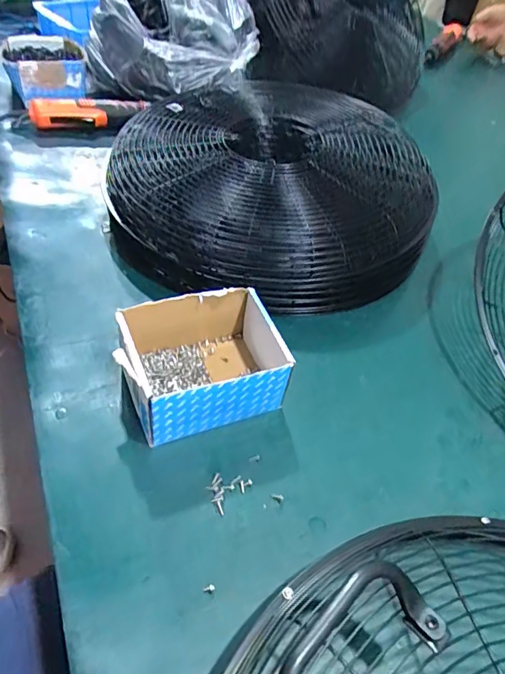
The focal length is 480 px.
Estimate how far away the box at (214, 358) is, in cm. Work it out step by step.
Edges: (127, 386), (283, 339)
Real span ≈ 15.2 cm
Apparent span = √((283 − 127)² + (386 − 339)²) = 163 px
Depth = focal length × real span / apparent span = 480 × 15.2 / 163 = 44.8 cm
